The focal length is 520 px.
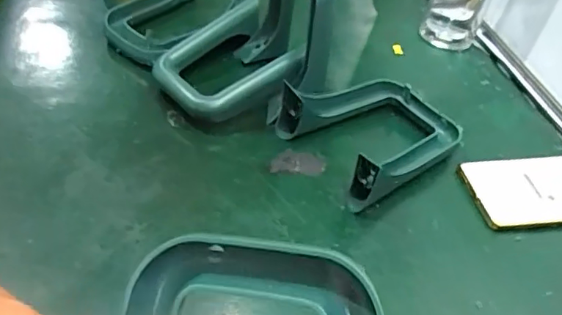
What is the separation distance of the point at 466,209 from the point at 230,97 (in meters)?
0.239

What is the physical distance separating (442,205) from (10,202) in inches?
14.54

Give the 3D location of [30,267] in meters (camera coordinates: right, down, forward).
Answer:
(-0.183, 0.080, 0.373)

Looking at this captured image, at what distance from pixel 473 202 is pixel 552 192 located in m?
0.073

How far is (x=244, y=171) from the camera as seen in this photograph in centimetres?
47.8

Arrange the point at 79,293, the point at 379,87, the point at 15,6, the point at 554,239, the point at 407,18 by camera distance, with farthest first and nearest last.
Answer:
the point at 407,18, the point at 15,6, the point at 379,87, the point at 554,239, the point at 79,293

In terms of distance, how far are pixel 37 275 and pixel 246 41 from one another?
0.344 m

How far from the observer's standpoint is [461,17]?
701 mm

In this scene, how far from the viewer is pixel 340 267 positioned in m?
0.229

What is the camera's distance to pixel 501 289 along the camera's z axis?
428 mm

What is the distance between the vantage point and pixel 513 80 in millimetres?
639

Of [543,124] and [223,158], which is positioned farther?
[543,124]

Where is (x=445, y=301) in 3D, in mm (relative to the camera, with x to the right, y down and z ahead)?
(121, 107, 411)

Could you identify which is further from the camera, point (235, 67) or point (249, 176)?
point (235, 67)

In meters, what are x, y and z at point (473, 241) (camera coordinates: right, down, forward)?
(0.161, 0.070, 0.462)

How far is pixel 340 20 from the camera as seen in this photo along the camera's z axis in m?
0.685

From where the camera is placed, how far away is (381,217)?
1.526 feet

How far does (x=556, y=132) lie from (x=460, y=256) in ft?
0.712

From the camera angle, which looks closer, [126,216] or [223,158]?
[126,216]

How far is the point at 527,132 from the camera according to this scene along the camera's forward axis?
56.2 centimetres

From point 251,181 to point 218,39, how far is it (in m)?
0.176

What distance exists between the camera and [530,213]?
0.484 m

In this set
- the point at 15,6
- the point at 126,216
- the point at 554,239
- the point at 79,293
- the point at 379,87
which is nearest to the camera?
the point at 79,293
